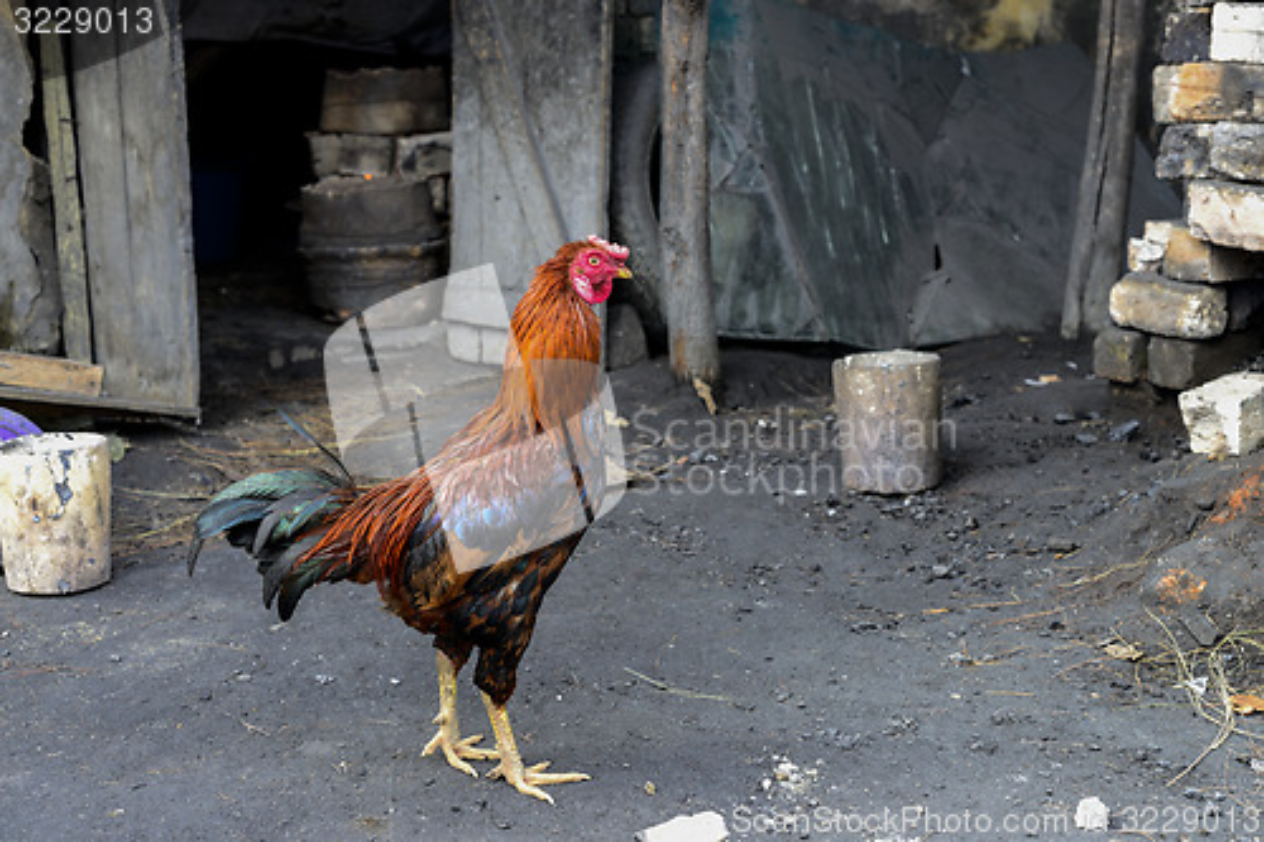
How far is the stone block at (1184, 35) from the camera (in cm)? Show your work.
Endpoints: (1184, 10), (1184, 62)
Physical size: about 23.9 cm
Size in pixels = 62 - 10 = 52 px
Focal length: about 1380 px
Distance from the camera = focal length * physical size / size in pixels = 1380 * 23.9 / 52 = 634.3 cm
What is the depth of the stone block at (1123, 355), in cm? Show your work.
Endpoints: (1118, 327), (1118, 383)
Physical size: about 29.1 cm
Size in pixels = 383 - 327 = 56 px
Distance from the camera = focal length * physical size / size in pixels = 1380 * 29.1 / 56 = 717.1 cm
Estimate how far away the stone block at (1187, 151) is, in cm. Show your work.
Endpoints: (1155, 158), (1208, 157)
Physical size: about 24.5 cm
Size in pixels = sqrt((1208 - 1155)^2 + (158 - 157)^2) = 53 px
Distance from the camera = focal length * physical size / size in pixels = 1380 * 24.5 / 53 = 637.9 cm
